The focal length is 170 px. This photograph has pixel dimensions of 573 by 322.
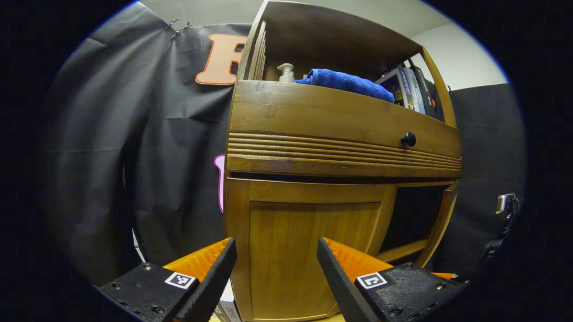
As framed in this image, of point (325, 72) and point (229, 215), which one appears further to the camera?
point (325, 72)

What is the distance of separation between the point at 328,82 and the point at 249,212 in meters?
0.245

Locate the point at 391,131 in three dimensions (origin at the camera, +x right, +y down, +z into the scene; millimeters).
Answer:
(161, -51, 217)

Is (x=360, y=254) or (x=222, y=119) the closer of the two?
(x=360, y=254)

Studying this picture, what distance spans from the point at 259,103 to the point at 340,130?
11.1 cm

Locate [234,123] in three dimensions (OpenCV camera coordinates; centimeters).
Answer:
(-6.3, -5.2, 19.2)

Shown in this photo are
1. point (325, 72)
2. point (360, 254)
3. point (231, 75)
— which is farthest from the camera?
point (231, 75)

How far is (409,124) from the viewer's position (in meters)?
0.223

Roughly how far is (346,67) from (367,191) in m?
0.634

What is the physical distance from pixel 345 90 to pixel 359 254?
0.251 m

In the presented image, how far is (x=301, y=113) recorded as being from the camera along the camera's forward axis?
0.203 meters

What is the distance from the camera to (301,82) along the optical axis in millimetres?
259

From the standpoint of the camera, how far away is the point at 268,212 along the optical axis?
0.663ft

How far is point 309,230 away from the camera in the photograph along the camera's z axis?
0.704ft

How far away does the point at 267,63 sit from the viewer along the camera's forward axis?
564mm

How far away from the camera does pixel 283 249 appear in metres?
0.210

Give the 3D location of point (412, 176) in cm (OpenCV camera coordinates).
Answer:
(21.1, 2.8, 22.0)

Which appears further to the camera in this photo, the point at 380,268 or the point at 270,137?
the point at 270,137

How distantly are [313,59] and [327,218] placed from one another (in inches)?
26.17

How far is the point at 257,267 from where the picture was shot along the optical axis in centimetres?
20.3

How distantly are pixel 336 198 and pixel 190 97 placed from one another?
567mm

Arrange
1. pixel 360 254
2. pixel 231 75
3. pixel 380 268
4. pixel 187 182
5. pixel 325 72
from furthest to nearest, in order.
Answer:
pixel 231 75 → pixel 187 182 → pixel 325 72 → pixel 360 254 → pixel 380 268

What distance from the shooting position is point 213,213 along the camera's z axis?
50.5 cm
